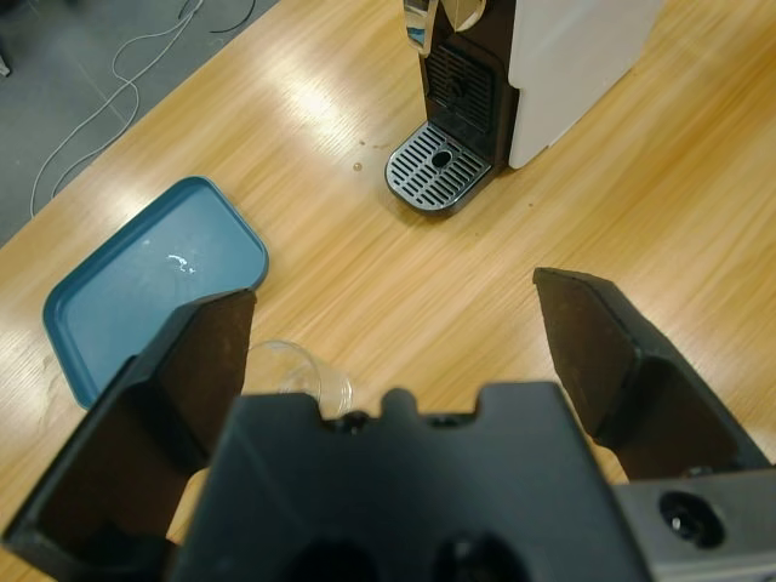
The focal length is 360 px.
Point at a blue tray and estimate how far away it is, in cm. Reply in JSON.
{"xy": [187, 249], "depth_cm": 38.9}
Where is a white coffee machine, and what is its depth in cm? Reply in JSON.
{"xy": [513, 69], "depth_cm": 23.2}
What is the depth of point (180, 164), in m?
0.426
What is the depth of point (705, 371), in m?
0.271
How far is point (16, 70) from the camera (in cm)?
192.1
